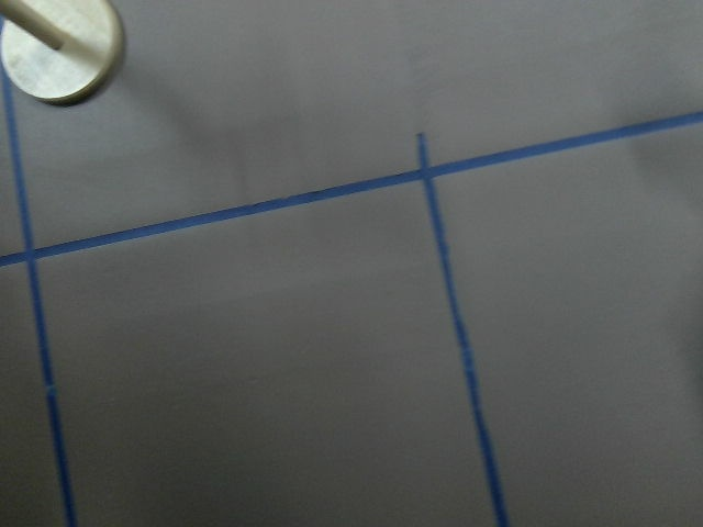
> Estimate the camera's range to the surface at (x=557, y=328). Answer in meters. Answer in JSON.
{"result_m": 0.44}
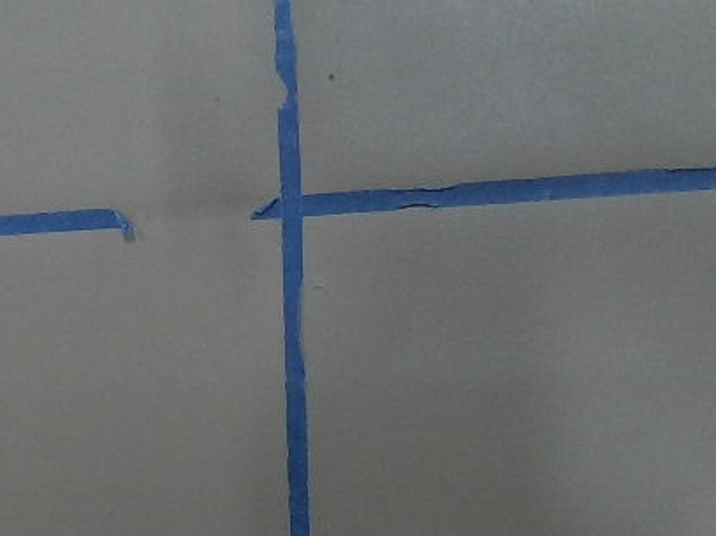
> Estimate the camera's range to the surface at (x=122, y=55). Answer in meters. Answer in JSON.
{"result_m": 0.39}
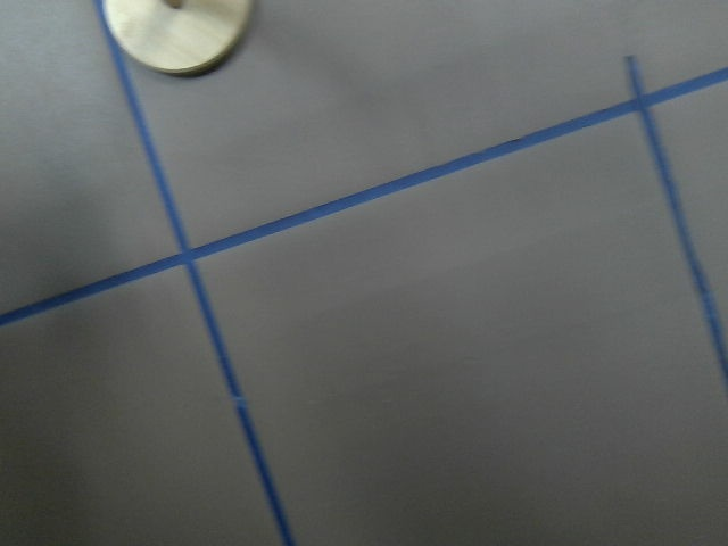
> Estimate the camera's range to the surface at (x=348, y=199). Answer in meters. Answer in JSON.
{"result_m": 0.44}
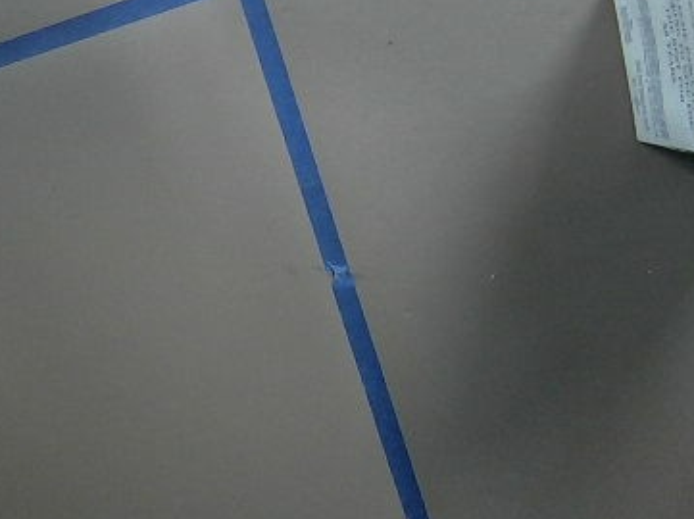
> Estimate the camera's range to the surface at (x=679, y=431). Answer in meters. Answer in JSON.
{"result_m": 0.40}
